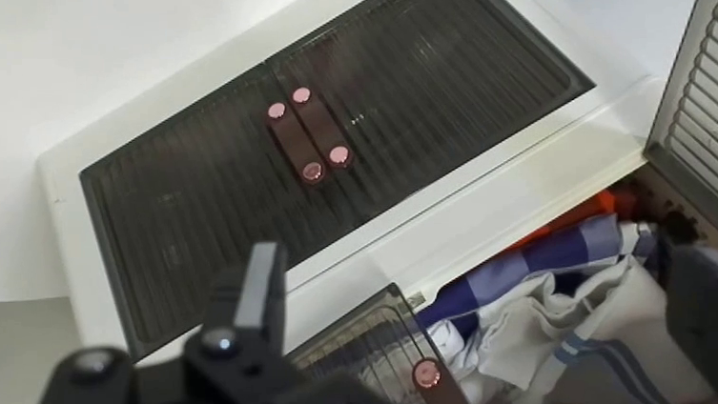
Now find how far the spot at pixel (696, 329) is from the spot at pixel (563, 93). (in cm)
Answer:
38.0 cm
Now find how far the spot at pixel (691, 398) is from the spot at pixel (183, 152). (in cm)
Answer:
45.2 cm
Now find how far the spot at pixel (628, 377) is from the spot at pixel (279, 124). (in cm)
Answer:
34.2 cm
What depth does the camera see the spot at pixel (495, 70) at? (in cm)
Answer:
54.0 cm
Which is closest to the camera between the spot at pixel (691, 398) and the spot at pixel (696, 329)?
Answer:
The spot at pixel (696, 329)
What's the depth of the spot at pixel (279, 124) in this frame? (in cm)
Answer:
57.7 cm
